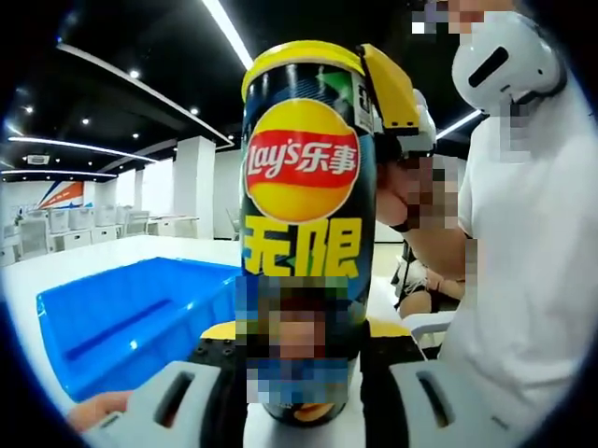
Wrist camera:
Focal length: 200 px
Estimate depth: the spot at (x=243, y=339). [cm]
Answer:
6.8 cm.
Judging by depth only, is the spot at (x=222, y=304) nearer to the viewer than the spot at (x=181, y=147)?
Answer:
Yes.
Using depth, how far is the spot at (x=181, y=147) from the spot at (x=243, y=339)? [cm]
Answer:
488.0 cm.
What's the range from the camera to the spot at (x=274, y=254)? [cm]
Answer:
6.7 cm.
